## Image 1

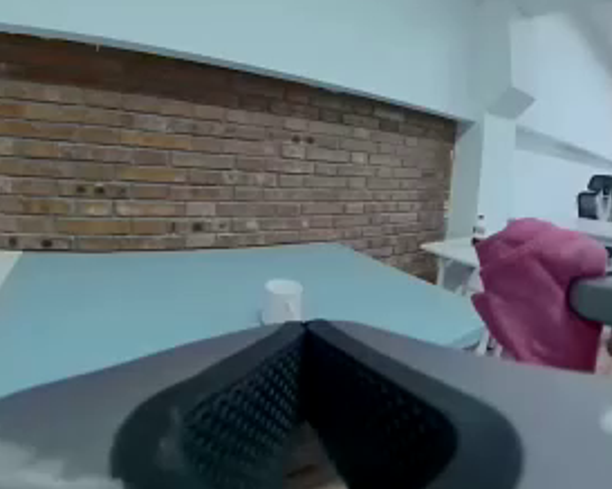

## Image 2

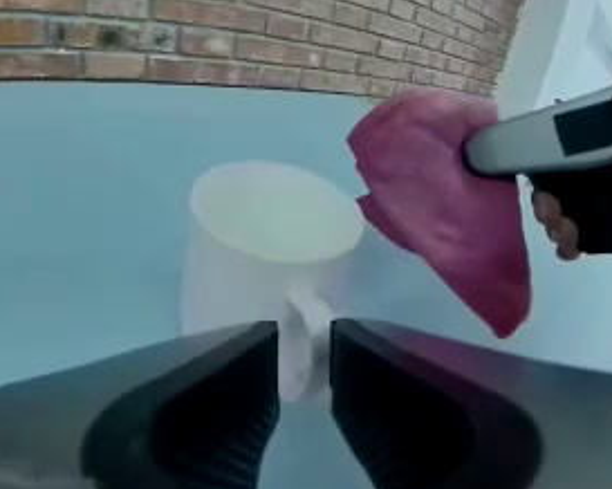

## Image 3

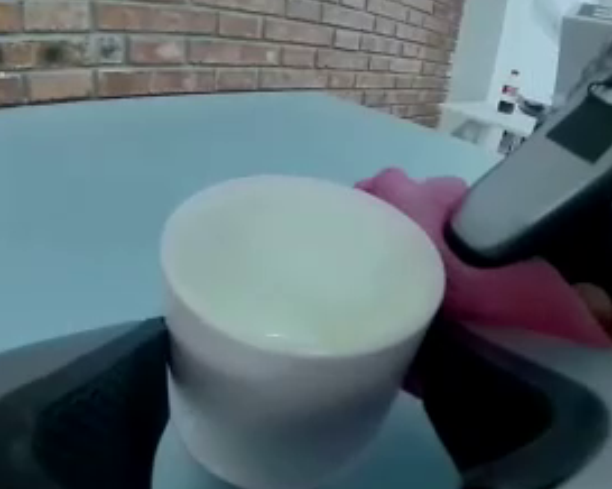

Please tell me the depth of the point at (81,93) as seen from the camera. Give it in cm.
about 40.4 cm
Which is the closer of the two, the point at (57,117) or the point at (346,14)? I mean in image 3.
the point at (57,117)
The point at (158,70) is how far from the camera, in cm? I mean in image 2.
about 46.9 cm
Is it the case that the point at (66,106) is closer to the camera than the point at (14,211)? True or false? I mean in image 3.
false
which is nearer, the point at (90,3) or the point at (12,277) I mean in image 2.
the point at (12,277)
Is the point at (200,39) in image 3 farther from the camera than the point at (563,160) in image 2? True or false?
true
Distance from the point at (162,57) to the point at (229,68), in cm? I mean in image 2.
about 12.6 cm
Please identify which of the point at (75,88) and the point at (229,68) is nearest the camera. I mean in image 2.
the point at (75,88)
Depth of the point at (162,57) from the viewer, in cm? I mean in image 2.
about 45.8 cm
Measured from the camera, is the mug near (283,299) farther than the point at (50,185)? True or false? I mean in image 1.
false
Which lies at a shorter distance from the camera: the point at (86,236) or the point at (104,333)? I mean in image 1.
the point at (104,333)
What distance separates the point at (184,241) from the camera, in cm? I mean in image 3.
about 9.7 cm
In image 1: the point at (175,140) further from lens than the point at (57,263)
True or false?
true
